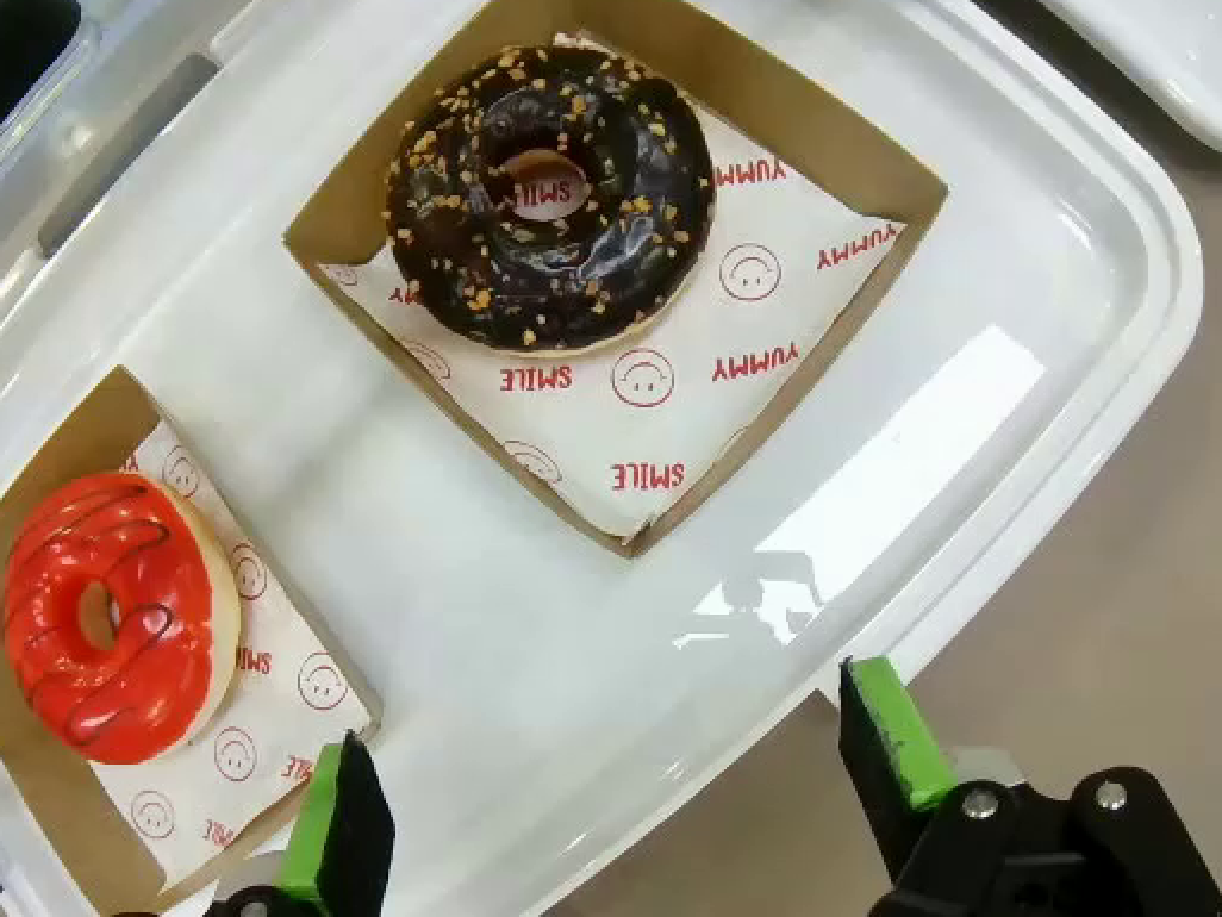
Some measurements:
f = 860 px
<question>Suppose a toy car drives from the red-iced donut at pixel <129, 701> straight to the photo's left side. Does it have to cross the middle of the photo?</question>
<answer>no</answer>
<question>If you tore the picture into two strips with a vertical tear separating the nut-topped chocolate donut at pixel <510, 279> from the red-iced donut at pixel <129, 701>, which strip would the red-iced donut at pixel <129, 701> be on, the left or right strip?</question>
<answer>left</answer>
